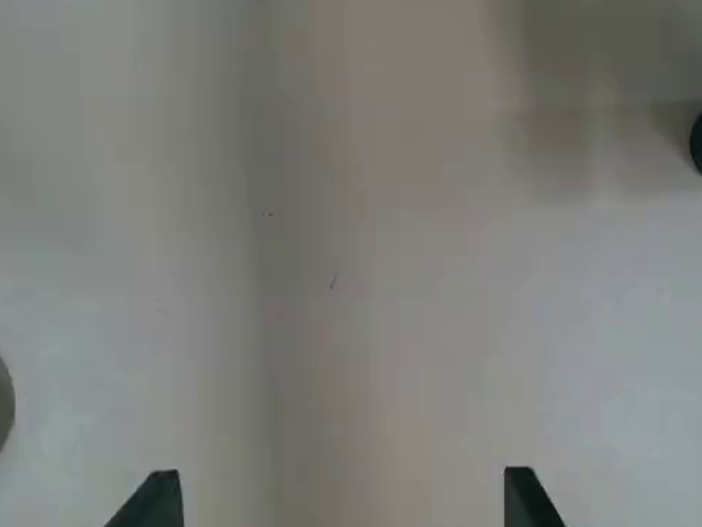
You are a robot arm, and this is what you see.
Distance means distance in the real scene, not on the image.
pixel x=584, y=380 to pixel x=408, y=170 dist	31 cm.
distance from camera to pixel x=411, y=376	61 cm.
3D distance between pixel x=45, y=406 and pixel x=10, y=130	31 cm.
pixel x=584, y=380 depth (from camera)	60 cm.
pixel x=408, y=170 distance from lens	59 cm.
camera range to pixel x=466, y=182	59 cm.
